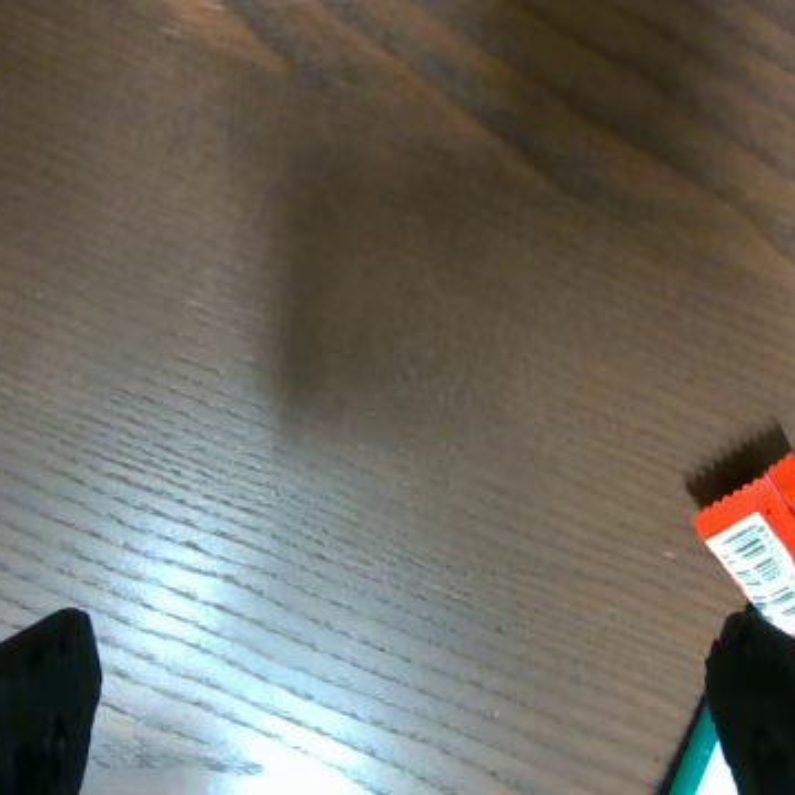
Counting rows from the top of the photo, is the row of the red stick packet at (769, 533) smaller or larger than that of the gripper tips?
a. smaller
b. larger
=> a. smaller
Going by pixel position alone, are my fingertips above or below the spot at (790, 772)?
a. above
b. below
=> a. above
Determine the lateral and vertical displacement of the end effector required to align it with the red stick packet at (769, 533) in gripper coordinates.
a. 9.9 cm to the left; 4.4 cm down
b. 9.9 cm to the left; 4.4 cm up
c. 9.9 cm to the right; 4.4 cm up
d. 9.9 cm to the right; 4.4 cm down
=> d. 9.9 cm to the right; 4.4 cm down
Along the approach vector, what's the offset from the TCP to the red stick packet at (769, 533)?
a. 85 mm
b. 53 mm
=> a. 85 mm
